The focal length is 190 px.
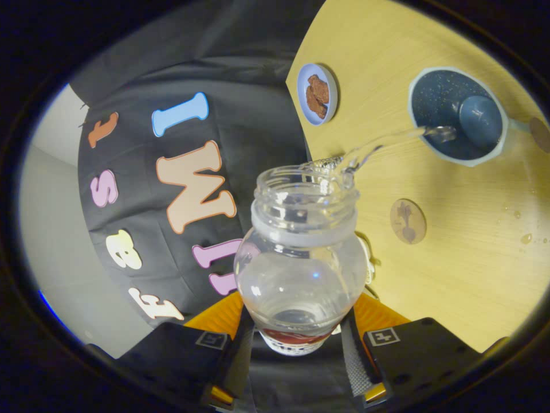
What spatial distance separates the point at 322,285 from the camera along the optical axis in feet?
0.24

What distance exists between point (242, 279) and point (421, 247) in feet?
0.95

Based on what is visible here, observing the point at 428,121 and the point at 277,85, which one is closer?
the point at 428,121

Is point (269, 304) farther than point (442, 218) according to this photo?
No

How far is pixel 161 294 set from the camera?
2.509ft

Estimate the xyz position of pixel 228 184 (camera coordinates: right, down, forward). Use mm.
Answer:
(-184, -98, 726)

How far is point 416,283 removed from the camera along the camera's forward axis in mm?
242

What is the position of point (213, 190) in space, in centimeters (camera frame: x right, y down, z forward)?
(-24.8, -7.3, 72.5)

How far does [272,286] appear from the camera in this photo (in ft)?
0.25

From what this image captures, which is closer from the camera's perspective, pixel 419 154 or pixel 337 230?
pixel 337 230

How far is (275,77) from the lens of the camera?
660 mm

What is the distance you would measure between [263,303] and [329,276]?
3.4 centimetres

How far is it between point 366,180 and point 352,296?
1.118 feet

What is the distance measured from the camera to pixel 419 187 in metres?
0.21

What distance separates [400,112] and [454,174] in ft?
0.44

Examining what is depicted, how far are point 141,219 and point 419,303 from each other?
102.4cm

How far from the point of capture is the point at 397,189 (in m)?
0.27

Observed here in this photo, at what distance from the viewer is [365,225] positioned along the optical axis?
0.40 m

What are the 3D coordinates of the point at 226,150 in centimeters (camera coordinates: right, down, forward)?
(-20.1, -25.6, 70.8)

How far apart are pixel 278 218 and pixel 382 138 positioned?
297 millimetres

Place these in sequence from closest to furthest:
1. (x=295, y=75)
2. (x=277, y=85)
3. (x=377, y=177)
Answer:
(x=377, y=177)
(x=295, y=75)
(x=277, y=85)

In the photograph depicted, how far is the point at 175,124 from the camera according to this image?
2.219 ft

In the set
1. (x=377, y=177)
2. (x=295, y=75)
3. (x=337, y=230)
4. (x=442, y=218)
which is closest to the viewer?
(x=337, y=230)
